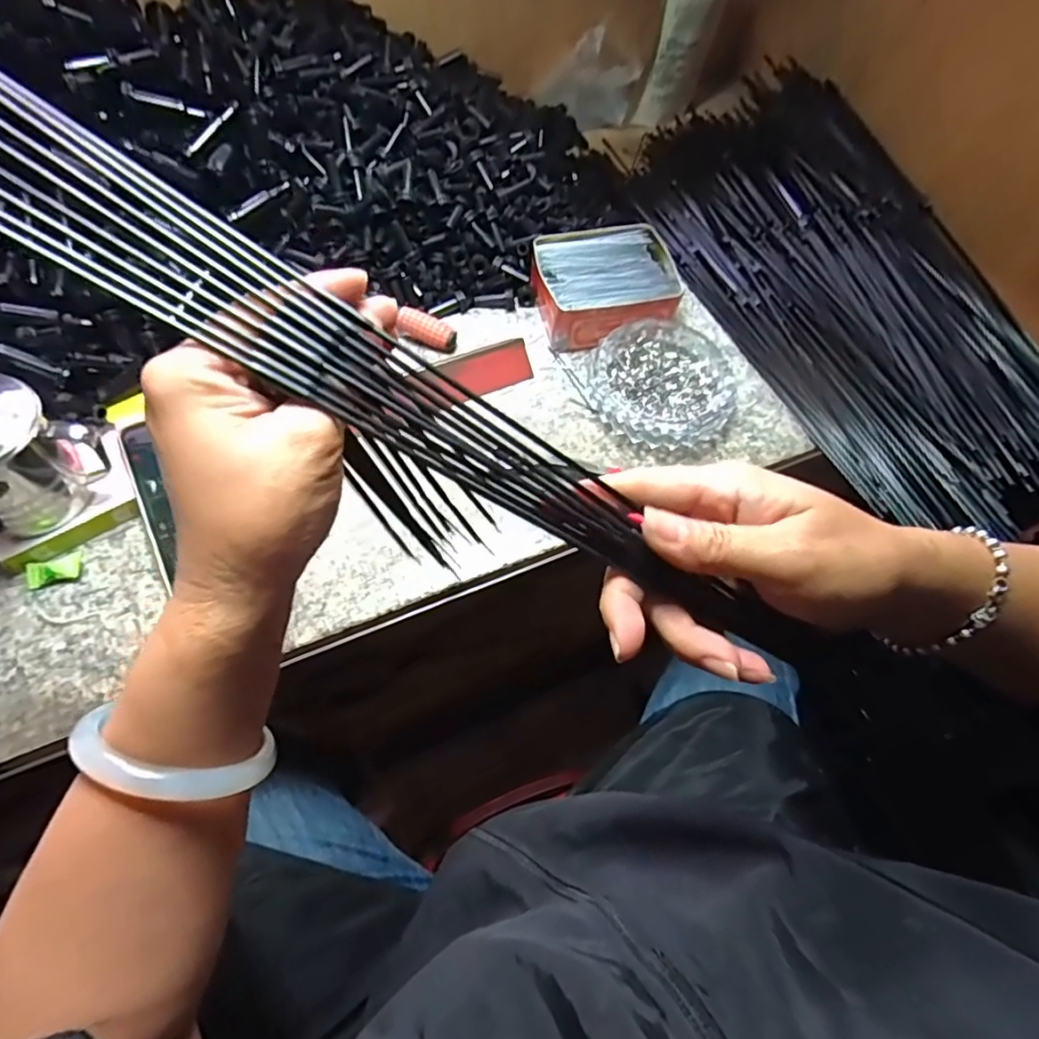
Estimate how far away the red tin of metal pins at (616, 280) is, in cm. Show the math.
Endpoints: (537, 299), (676, 267)
Physical size ≈ 13.3 cm
Size in the image = √((676 − 537)² + (299 − 267)²) = 143 px
Focal length ≈ 590 px
Depth = focal length × physical size / size in the image = 590 × 13.3 / 143 = 54.9 cm
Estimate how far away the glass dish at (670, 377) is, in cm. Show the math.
Endpoints: (587, 384), (735, 384)
Physical size ≈ 12.7 cm
Size in the image = 735 − 587 = 148 px
Depth = focal length × physical size / size in the image = 590 × 12.7 / 148 = 50.6 cm
